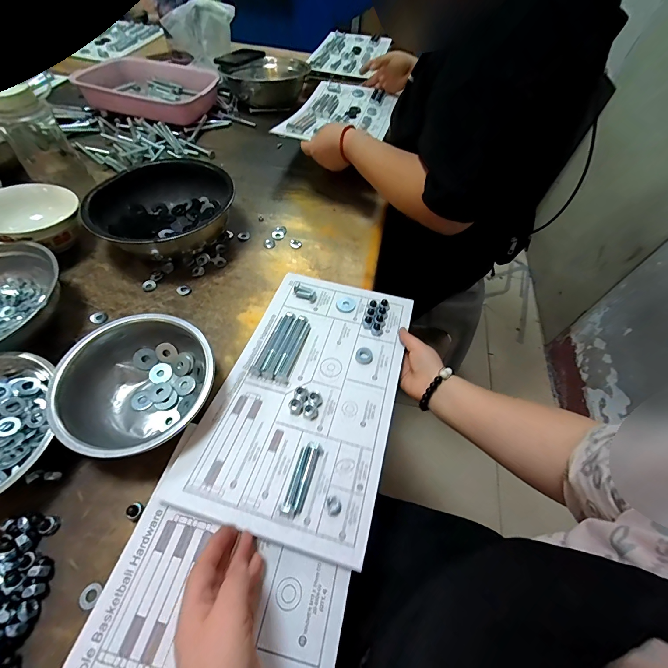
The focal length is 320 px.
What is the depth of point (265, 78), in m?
0.90
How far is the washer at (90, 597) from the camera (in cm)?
31.1
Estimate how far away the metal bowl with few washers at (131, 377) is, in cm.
39.9
